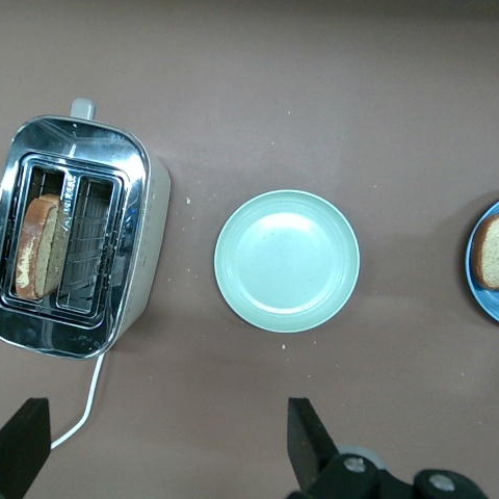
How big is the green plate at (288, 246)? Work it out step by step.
Physical size ~ 19.8 cm
Edges: (214, 261), (359, 261)
Apparent size = 359 - 214 = 145 px
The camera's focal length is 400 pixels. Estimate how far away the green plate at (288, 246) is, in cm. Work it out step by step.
Distance from the camera = focal length * physical size / apparent size = 400 * 19.8 / 145 = 54.6 cm
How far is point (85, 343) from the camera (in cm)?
41.9
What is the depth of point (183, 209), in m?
0.585
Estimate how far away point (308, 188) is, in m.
0.571
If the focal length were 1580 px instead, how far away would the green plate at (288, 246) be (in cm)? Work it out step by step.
Distance from the camera = focal length * physical size / apparent size = 1580 * 19.8 / 145 = 215.8 cm
